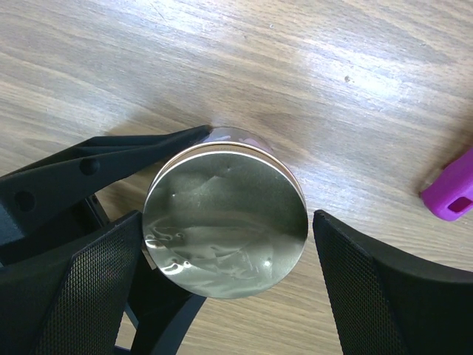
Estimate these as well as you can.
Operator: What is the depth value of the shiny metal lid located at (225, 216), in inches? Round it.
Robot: It's roughly 6 in from the lens.
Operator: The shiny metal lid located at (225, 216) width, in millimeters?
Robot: Just about 81 mm.
